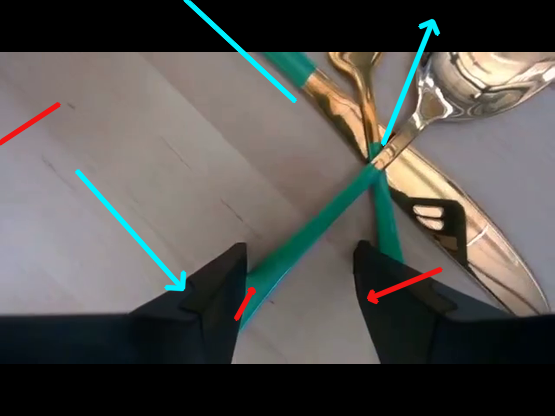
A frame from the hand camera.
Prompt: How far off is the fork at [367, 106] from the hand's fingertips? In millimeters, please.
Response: From the end effector fingertips to the fork at [367, 106] it is 61 millimeters.

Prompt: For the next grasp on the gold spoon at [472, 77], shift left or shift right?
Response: Compared with the jaws, the gold spoon at [472, 77] is off to the right.

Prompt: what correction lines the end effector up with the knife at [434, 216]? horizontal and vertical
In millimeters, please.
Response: Aiming the tool tip at the knife at [434, 216] without moving forward requires 49 millimeters to the right and 15 millimeters up.

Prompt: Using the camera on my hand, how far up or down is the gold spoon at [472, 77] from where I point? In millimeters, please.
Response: In tool coordinates, the vertical delta from the gripper's pointing axis to the gold spoon at [472, 77] is 64 millimeters up.

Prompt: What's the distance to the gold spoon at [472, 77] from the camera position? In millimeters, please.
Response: The camera sees the gold spoon at [472, 77] at a depth of 98 millimeters.

